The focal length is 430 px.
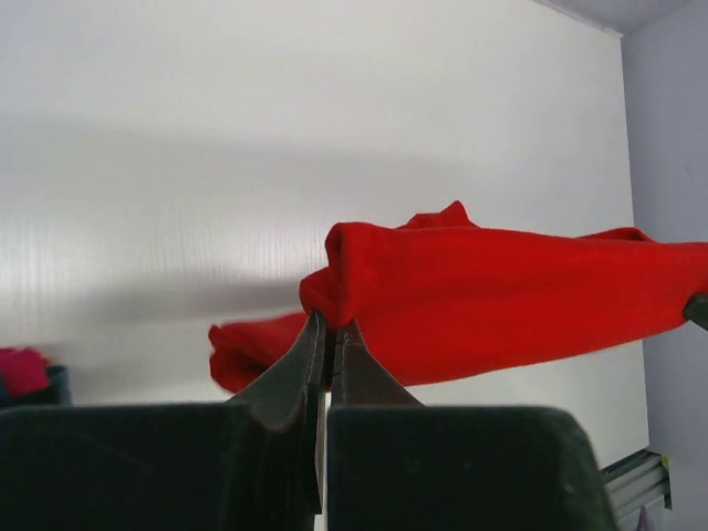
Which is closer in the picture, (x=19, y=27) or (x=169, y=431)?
(x=169, y=431)

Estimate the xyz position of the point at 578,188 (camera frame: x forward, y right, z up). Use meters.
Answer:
(0.652, 0.335, 0.125)

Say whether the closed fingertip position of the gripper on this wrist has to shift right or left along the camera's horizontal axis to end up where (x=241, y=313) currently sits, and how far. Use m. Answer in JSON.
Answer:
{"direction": "left", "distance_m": 0.096}

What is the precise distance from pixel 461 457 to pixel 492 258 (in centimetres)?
15.6

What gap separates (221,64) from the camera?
15.14 inches

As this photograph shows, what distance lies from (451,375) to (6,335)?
0.307 m

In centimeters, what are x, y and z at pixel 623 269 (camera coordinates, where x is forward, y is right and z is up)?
(23.1, 14.3, 0.1)

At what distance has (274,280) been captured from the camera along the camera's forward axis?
401 millimetres

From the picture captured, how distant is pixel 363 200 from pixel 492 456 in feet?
1.416

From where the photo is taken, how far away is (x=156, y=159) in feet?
1.159

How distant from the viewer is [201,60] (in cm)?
37.6

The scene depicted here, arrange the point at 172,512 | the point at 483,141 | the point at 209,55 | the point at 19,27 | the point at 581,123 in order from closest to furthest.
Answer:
the point at 172,512 < the point at 19,27 < the point at 209,55 < the point at 483,141 < the point at 581,123

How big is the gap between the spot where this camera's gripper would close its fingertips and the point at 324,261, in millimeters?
281

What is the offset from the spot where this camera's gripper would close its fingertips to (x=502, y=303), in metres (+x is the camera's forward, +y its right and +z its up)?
(0.044, 0.072, 0.004)

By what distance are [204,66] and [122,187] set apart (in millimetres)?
129

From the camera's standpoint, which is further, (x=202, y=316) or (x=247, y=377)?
(x=202, y=316)

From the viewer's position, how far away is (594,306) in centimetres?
22.9

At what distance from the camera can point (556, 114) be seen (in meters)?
0.635

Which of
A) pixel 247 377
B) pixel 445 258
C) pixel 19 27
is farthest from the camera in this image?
pixel 19 27

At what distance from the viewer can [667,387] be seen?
2.377 feet

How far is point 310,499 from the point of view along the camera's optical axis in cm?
6.3

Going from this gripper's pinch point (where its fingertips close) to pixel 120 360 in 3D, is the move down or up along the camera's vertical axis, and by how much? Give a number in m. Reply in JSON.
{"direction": "down", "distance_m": 0.051}

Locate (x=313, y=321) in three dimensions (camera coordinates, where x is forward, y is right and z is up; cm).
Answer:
(13.2, -1.3, -1.5)

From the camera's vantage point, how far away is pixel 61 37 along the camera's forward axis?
323 millimetres

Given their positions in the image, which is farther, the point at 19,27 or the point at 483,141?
the point at 483,141

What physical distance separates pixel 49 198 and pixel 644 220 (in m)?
0.847

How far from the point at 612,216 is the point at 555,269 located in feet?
1.968
